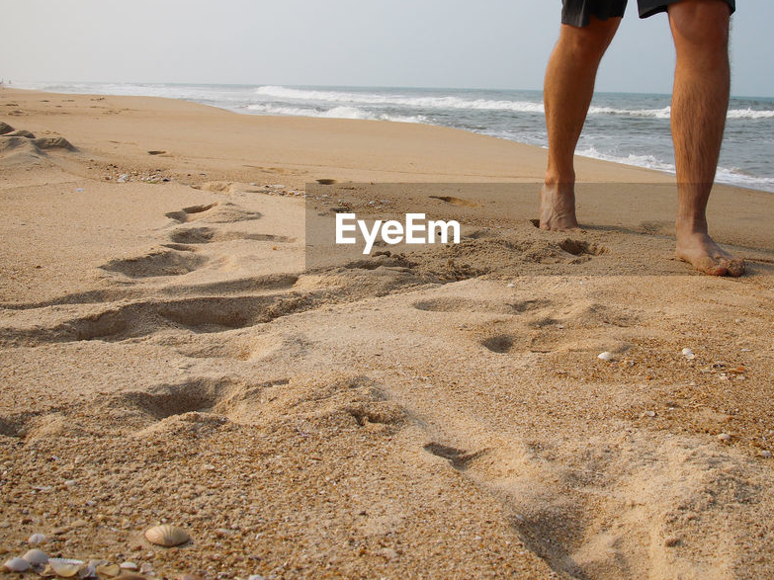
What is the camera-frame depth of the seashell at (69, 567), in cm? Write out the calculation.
Edges: (47, 563), (87, 566)
Real size across the view: about 4.1 cm
Size in the image = sqrt((87 - 47)^2 + (566 - 563)^2) = 40 px
Focal length: about 730 px
Distance from the camera = focal length * real size / size in the image = 730 * 4.1 / 40 = 74.8 cm
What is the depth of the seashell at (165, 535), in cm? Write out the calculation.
Edges: (144, 536), (191, 536)
Real size across the view: about 5.2 cm
Size in the image = 191 - 144 = 47 px
Distance from the camera = focal length * real size / size in the image = 730 * 5.2 / 47 = 80.8 cm
